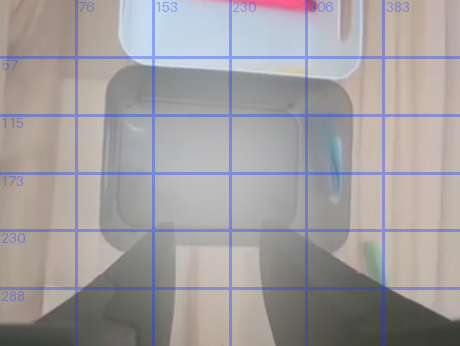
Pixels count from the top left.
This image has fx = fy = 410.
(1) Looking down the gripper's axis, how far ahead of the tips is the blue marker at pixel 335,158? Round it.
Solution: About 29 centimeters.
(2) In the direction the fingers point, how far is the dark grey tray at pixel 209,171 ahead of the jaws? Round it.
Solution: It's 27 centimeters.
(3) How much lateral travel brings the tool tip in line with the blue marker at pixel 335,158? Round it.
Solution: 14 centimeters right to line up with the blue marker at pixel 335,158.
